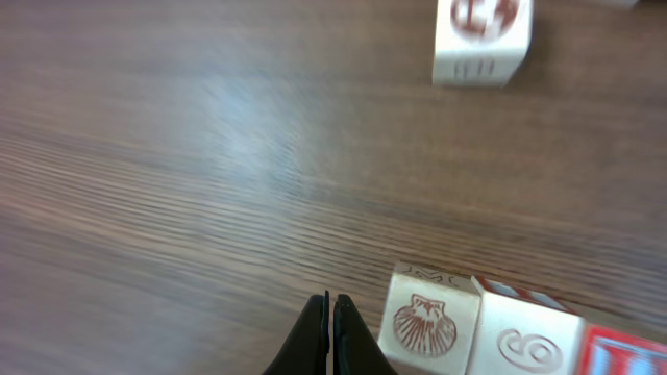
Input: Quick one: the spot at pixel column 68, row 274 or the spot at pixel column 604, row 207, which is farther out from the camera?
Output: spot at pixel column 68, row 274
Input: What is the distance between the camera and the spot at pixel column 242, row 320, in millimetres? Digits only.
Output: 166
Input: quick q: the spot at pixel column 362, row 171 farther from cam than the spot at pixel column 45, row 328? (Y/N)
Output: N
